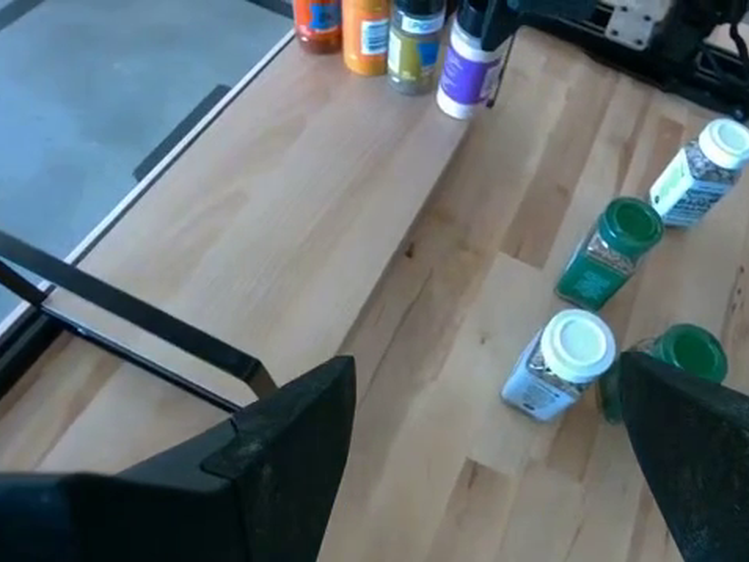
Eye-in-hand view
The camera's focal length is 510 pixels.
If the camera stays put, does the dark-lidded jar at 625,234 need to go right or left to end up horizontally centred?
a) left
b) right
a
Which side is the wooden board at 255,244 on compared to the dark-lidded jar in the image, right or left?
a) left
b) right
a
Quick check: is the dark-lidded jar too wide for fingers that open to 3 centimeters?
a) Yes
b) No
a
